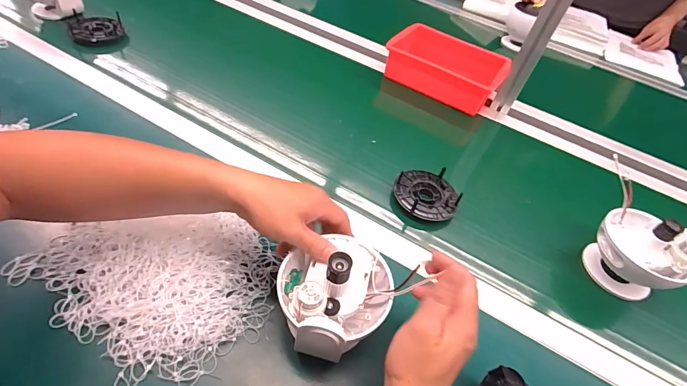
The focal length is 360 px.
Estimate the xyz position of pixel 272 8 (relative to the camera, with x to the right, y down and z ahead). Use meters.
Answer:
(-0.191, -0.499, 0.984)

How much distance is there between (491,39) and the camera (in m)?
1.243

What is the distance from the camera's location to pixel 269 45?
0.881m

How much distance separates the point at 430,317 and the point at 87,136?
0.350m

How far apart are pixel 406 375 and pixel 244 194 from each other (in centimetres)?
21.5

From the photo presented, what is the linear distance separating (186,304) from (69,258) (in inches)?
6.02

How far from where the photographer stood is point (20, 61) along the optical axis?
64.5 centimetres

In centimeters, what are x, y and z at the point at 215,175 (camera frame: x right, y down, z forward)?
(-12.5, -1.7, 35.3)

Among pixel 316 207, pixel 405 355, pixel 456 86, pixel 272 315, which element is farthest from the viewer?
pixel 456 86

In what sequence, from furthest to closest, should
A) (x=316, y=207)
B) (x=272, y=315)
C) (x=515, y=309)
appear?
(x=515, y=309) → (x=272, y=315) → (x=316, y=207)

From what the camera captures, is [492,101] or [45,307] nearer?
[45,307]

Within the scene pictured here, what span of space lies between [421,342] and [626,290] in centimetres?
40.7

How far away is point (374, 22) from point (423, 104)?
0.751 meters

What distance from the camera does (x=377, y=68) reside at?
0.852m

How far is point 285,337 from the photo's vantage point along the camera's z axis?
1.327ft

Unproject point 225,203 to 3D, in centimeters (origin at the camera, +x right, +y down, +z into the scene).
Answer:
(-11.8, 1.0, 36.2)

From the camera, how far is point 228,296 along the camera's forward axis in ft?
1.335

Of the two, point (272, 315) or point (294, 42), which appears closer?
point (272, 315)

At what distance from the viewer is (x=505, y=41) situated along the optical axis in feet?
3.479

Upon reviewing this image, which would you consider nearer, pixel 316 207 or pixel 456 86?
pixel 316 207

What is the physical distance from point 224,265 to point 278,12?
0.786m

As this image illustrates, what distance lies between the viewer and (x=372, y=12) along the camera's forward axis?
4.487 ft

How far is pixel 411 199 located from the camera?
21.97 inches
